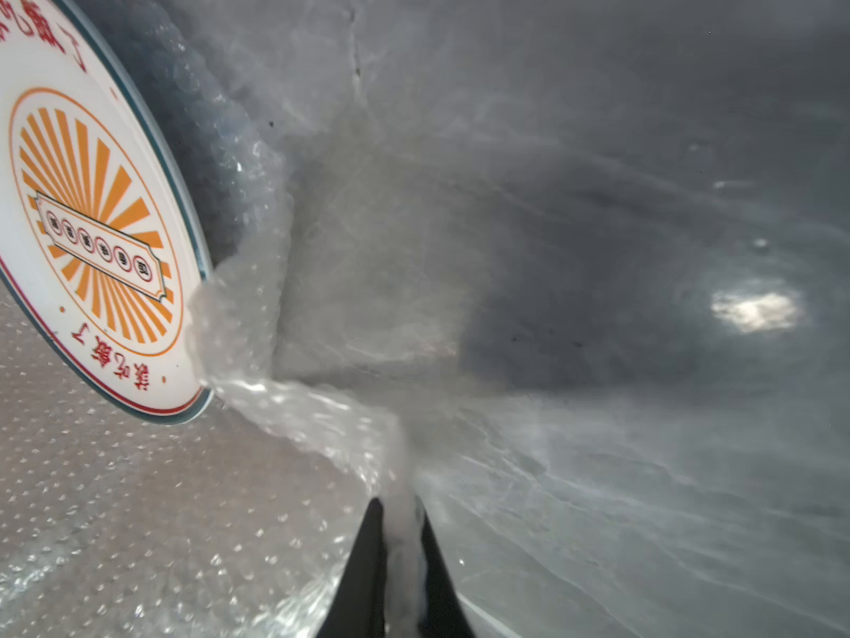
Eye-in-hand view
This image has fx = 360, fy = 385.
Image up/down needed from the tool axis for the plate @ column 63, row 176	Up
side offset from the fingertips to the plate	15.4 cm to the left
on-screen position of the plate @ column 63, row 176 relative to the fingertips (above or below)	Above
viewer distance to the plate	16.4 cm
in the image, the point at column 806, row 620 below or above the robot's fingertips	Below
